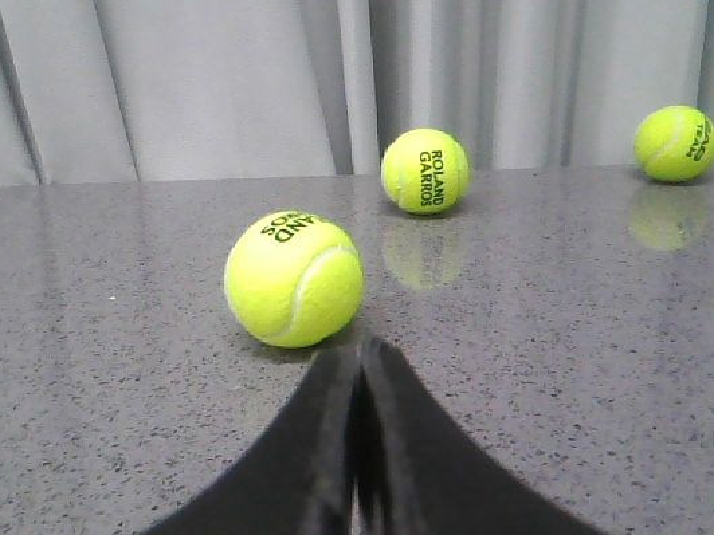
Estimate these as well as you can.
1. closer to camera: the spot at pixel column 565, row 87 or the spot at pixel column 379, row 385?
The spot at pixel column 379, row 385
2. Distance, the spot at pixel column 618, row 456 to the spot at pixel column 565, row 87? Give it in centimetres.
46.7 centimeters
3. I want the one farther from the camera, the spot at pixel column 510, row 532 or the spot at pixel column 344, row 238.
The spot at pixel column 344, row 238
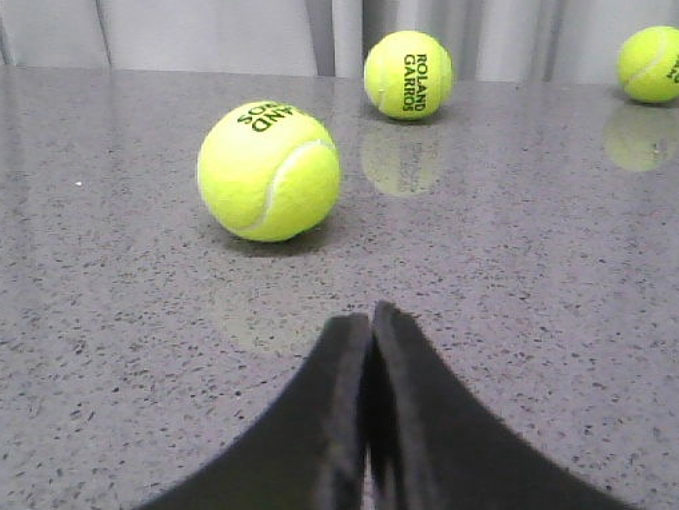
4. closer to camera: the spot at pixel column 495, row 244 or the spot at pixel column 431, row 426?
The spot at pixel column 431, row 426
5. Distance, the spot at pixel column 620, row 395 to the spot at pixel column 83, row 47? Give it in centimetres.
58.4 centimeters
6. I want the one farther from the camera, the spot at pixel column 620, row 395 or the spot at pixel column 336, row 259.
The spot at pixel column 336, row 259
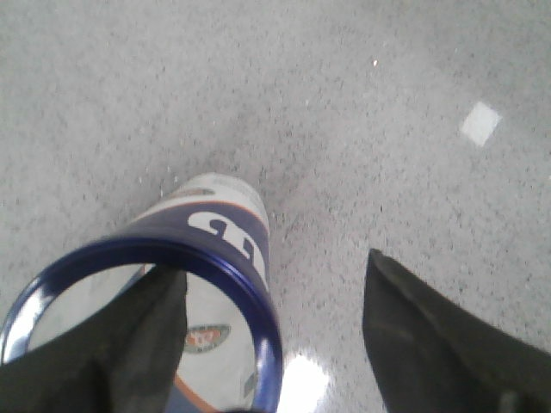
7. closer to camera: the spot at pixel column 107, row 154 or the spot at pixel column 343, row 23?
The spot at pixel column 107, row 154
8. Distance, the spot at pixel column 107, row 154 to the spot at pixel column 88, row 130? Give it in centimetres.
2.6 centimeters
